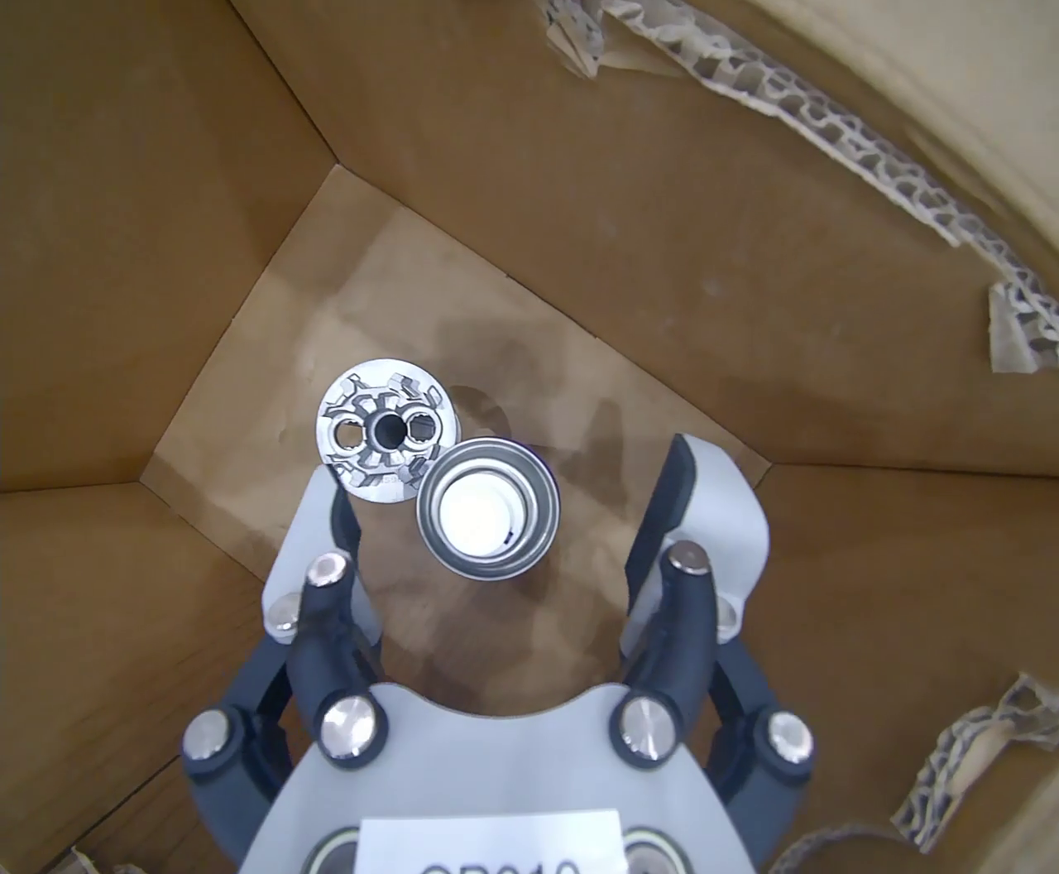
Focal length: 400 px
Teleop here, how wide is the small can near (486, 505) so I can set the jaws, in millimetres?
40
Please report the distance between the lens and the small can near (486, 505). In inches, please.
4.4
